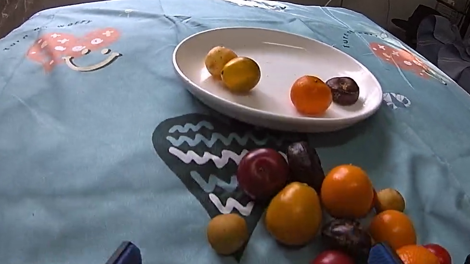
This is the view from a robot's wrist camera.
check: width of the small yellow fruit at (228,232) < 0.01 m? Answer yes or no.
no
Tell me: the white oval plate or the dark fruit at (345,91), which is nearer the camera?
the dark fruit
